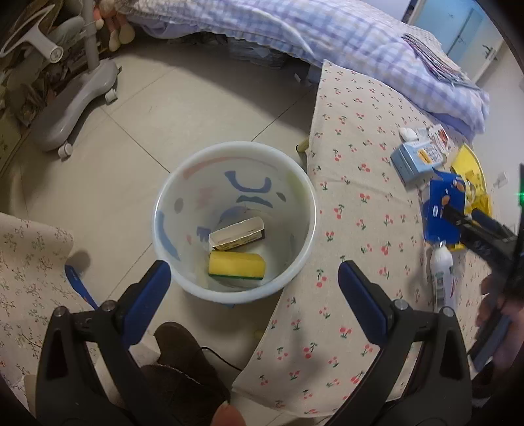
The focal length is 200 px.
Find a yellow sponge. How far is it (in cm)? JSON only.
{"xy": [236, 265], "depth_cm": 30.1}
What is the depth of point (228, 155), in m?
0.256
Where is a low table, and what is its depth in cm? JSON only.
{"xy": [360, 196], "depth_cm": 22.2}
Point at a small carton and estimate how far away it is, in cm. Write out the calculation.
Pixel: (237, 234)
Edges: (209, 244), (264, 226)
Apparent size = √((264 - 209)² + (244 - 226)²) = 58 px
Physical size ≈ 9.4 cm
Distance = focal length · physical size / apparent size = 200 · 9.4 / 58 = 32.4 cm
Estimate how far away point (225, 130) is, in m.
0.625
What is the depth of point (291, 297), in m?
0.185
